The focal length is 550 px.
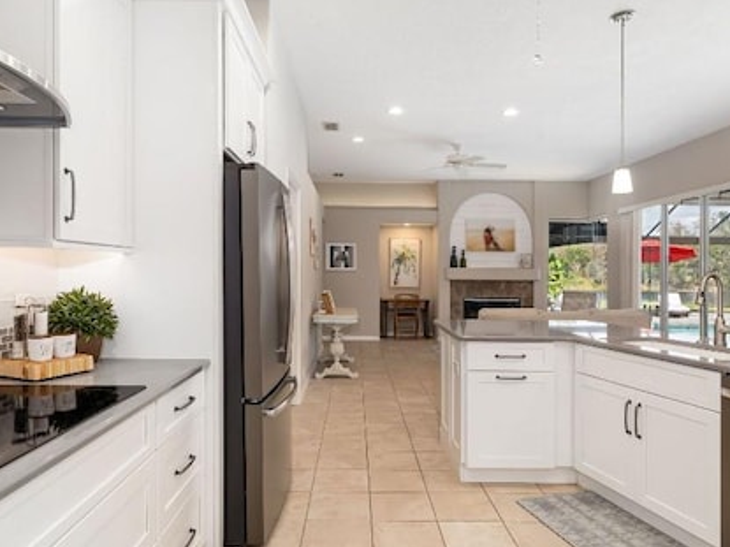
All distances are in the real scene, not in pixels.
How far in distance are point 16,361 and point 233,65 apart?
1476mm

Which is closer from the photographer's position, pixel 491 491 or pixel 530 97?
pixel 491 491

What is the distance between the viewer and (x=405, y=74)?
4.40 metres

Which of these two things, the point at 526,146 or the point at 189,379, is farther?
the point at 526,146

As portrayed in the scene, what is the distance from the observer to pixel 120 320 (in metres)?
2.37

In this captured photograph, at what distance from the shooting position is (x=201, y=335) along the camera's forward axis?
2.33 m

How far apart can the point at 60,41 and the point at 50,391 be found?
3.55ft

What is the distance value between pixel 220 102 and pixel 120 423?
1384 mm

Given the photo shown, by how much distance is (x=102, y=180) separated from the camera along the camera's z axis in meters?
2.07

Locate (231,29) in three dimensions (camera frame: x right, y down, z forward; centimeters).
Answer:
(-58, -107, 247)

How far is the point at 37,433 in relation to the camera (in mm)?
1349

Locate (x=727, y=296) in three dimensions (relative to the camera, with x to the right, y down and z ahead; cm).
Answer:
(405, 25, 581)

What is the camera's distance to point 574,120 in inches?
220

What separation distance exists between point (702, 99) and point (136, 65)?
4.68 metres

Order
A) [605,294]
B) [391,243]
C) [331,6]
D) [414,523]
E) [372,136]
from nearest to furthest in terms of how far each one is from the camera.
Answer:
1. [414,523]
2. [331,6]
3. [372,136]
4. [605,294]
5. [391,243]

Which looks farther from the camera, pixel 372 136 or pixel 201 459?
pixel 372 136

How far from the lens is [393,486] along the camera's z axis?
3.18m

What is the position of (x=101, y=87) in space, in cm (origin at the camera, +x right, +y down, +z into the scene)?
(-93, -67, 204)

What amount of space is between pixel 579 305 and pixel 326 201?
4.85 meters

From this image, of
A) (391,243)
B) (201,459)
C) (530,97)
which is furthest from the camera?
(391,243)

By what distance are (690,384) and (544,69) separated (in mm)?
2834

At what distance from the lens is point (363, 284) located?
1030 cm

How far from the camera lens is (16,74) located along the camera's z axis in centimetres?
136
